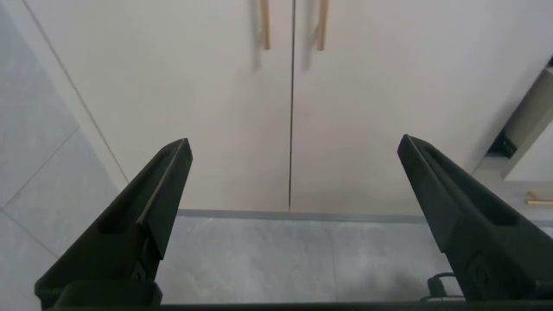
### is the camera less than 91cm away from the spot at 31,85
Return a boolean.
True

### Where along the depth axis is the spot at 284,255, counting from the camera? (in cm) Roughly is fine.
75cm.

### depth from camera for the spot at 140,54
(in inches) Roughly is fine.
17in.

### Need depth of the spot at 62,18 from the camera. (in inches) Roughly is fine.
16in.

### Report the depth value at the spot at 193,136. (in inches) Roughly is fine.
22in.

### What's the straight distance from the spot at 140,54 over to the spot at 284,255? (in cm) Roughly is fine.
58cm.

